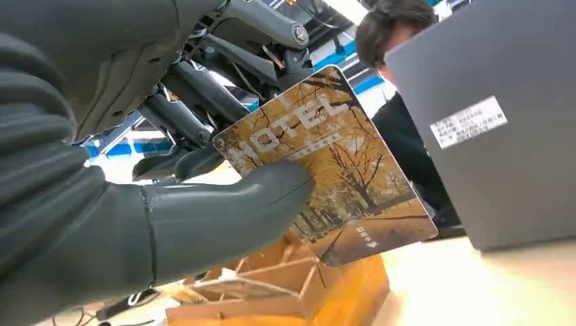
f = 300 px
From the viewpoint of this photo, the spot at (399, 145) is 28.3 inches away.
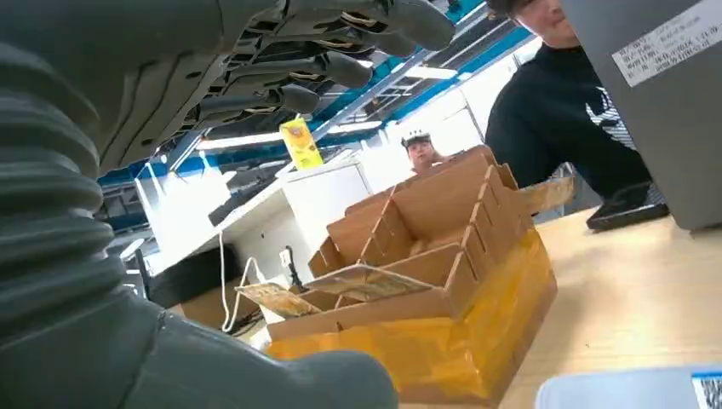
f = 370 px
From the viewpoint of this photo, the spot at (356, 163) is 29.0 inches away.
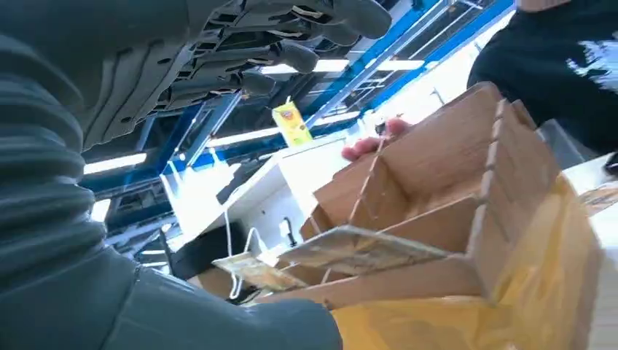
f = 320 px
From the viewpoint of this photo, the spot at (573, 42) is 21.1 inches away.
